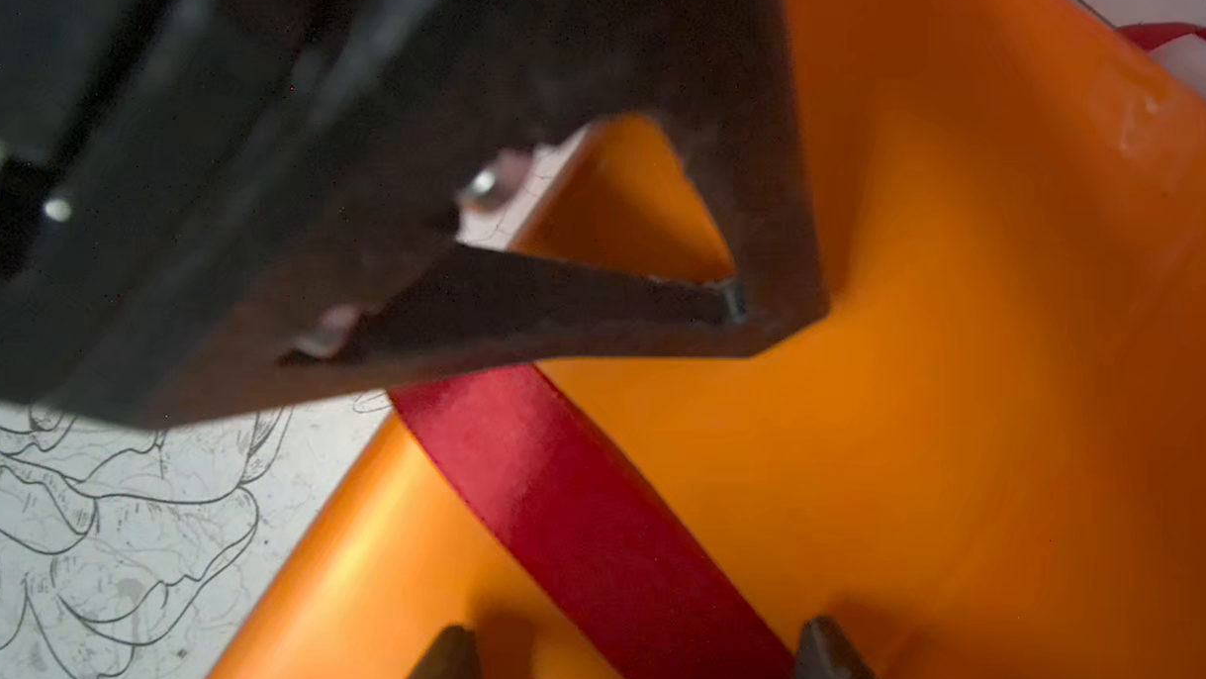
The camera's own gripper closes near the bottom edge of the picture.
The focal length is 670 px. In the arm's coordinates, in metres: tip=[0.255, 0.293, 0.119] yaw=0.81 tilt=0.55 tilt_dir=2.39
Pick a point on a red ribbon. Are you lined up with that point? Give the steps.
Red ribbon: at (589, 524)
Going straight down, the gripper lands at: (641, 663)
Offset right in the picture ≈ -0.008 m
Offset up in the picture ≈ 0.019 m
Picture right, in the arm's axes = (cos(yaw), sin(yaw)) = (cos(0.81), sin(0.81)) = (0.689, 0.724)
Picture up, in the arm's axes = (-sin(yaw), cos(yaw)) = (-0.724, 0.689)
Move = offset right * picture right + offset up * picture up = -0.008 * (0.689, 0.724) + 0.019 * (-0.724, 0.689) = (-0.019, 0.007) m
New position = tip + move = (0.255, 0.293) + (-0.019, 0.007) = (0.236, 0.300) m
Length of the move = sqrt((-0.019)^2 + 0.007^2) = 0.02025 m
Lined up (within 0.02 m)? 0.02025 >= 0.02, so no
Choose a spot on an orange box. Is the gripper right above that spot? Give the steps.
Orange box: at (1090, 420)
Going straight down, the gripper lands at: (641, 663)
Offset right in the picture ≈ 0.064 m
Offset up in the picture ≈ 0.033 m
Picture right, in the arm's axes = (cos(yaw), sin(yaw)) = (cos(0.81), sin(0.81)) = (0.689, 0.724)
Picture up, in the arm's axes = (-sin(yaw), cos(yaw)) = (-0.724, 0.689)
Move = offset right * picture right + offset up * picture up = 0.064 * (0.689, 0.724) + 0.033 * (-0.724, 0.689) = (0.020, 0.069) m
New position = tip + move = (0.255, 0.293) + (0.020, 0.069) = (0.275, 0.362) m
Length of the move = sqrt(0.020^2 + 0.069^2) = 0.072 m
Lined up (within 0.02 m)? 0.072 >= 0.02, so no
